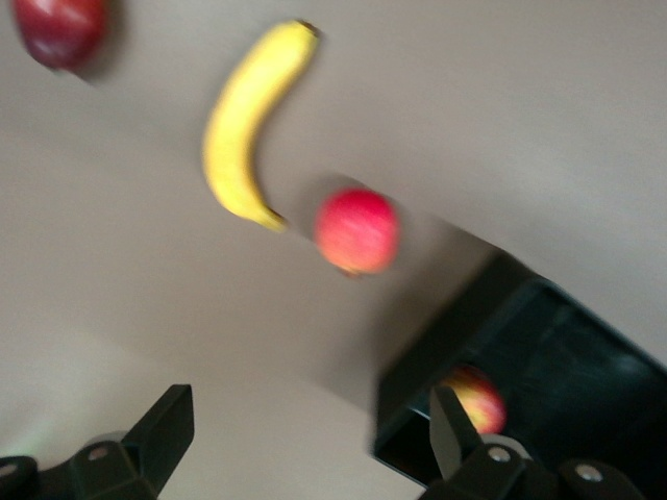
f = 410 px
In an unmirrored copy of the camera image, which side of the banana would the round fruit @ (357, 231) appear on: left or right?
right
To make space for a caption beside the banana, away from the round fruit @ (357, 231), should the image be padded on the left or right edge?
left
Of the two sideways gaps around the box @ (584, 353), is the gap to the left border the larger one?
yes
Turning the picture 90 degrees anticlockwise into portrait, which half would hold the box @ (584, 353), the top or bottom?
top
